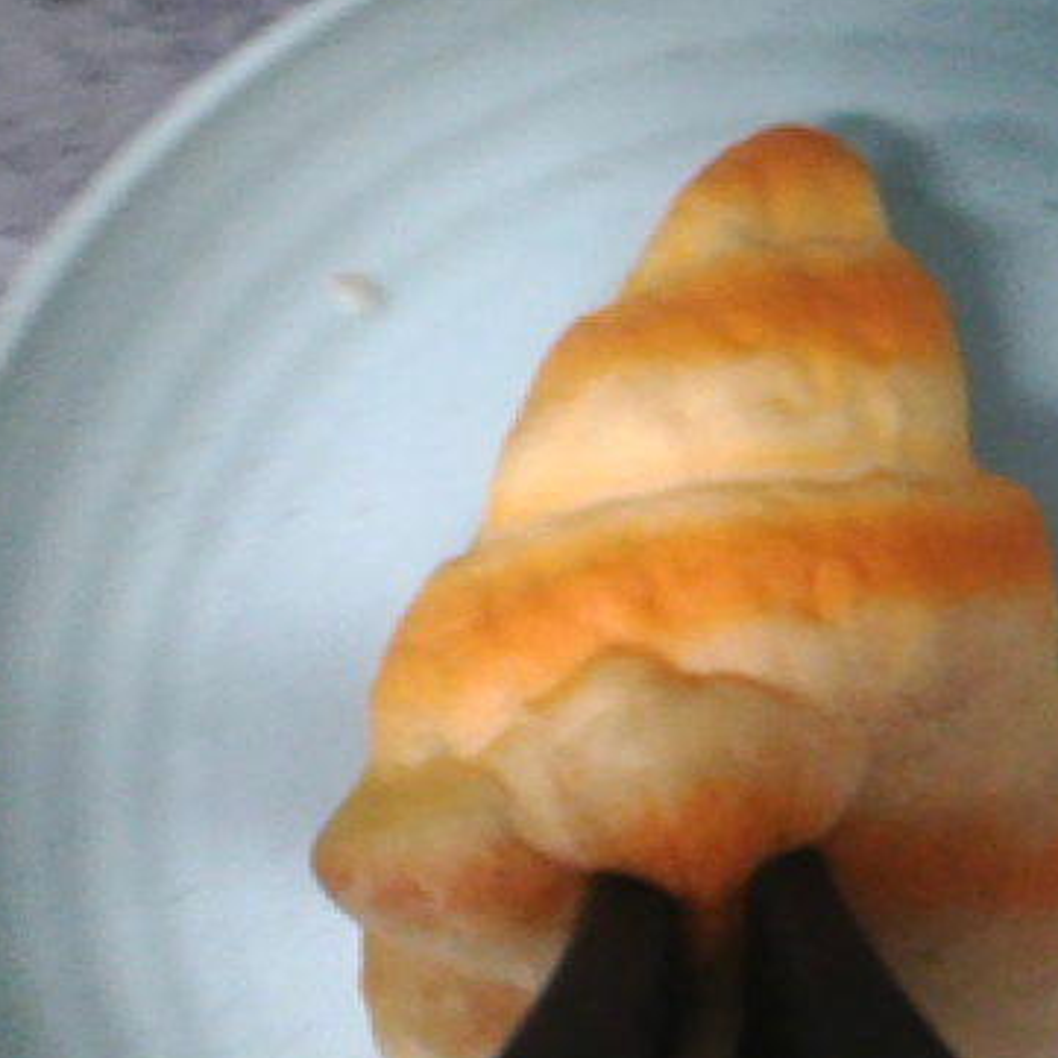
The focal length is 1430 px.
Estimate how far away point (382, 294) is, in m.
0.160
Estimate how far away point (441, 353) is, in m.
0.163
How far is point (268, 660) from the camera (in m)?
0.164
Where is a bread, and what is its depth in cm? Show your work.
Location: (745, 622)
Endpoints: (340, 903), (1054, 583)
Apparent size = √((1054 - 340)² + (903 - 583)²) = 782 px
Actual size ≈ 6.8 cm
Distance from the camera = focal length × actual size / apparent size = 1430 × 6.8 / 782 = 12.4 cm
